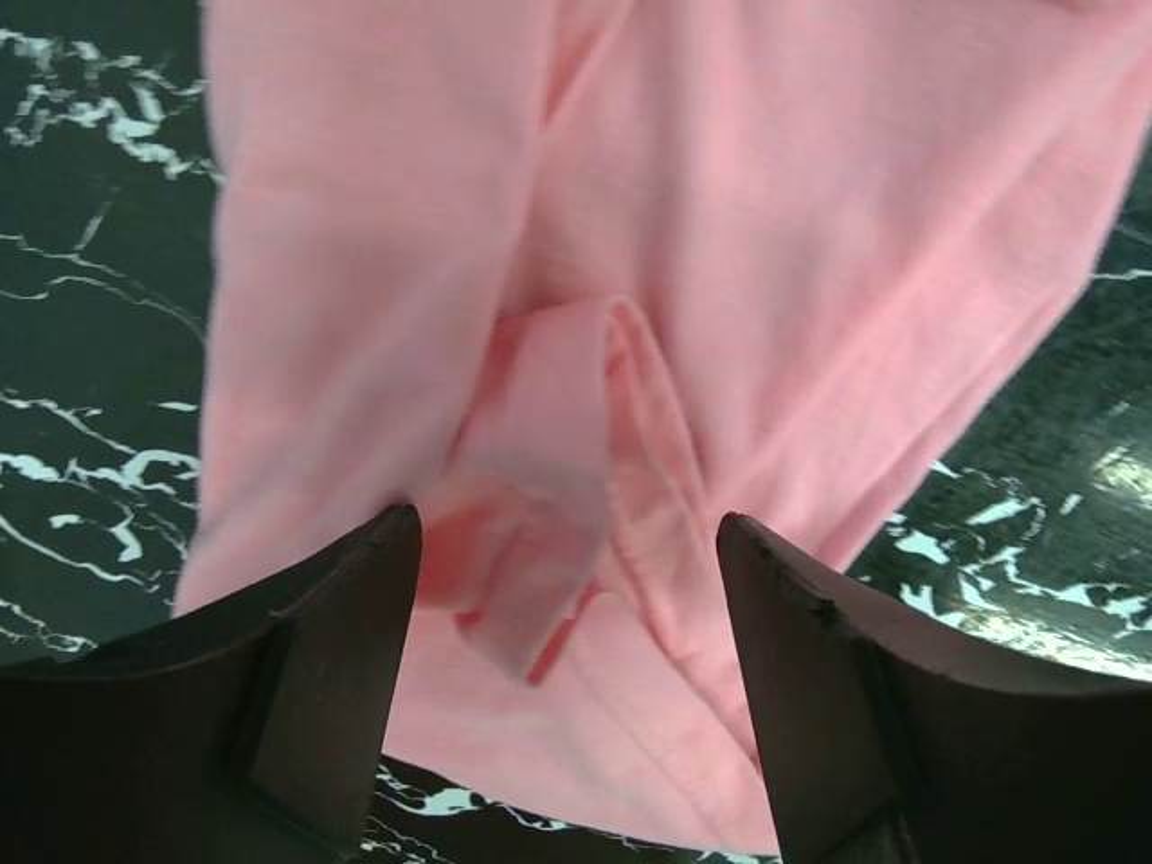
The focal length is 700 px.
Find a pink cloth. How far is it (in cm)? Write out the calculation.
Pixel: (589, 278)
Opposite edges: (207, 388), (964, 427)
Size in pixels = sqrt((964 - 207)^2 + (427 - 388)^2) = 758 px
True size: about 18.2 cm
Depth = focal length * true size / size in pixels = 700 * 18.2 / 758 = 16.8 cm
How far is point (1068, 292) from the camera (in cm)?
14.8
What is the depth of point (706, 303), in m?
0.16
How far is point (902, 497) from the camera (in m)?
0.17
